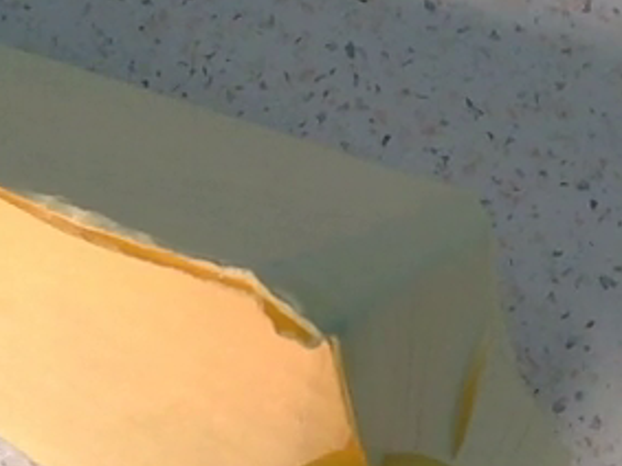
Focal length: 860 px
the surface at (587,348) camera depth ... 22.2cm.
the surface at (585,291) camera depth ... 22.4cm.
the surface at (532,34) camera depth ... 23.8cm.
